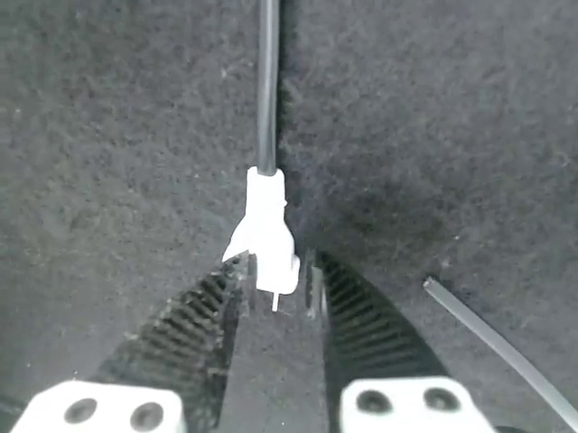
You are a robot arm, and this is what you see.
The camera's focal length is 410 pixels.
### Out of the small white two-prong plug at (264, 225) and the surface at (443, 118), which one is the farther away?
The small white two-prong plug at (264, 225).

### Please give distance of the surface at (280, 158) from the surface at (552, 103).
6.4 cm.

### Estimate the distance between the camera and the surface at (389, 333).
9.4 cm.

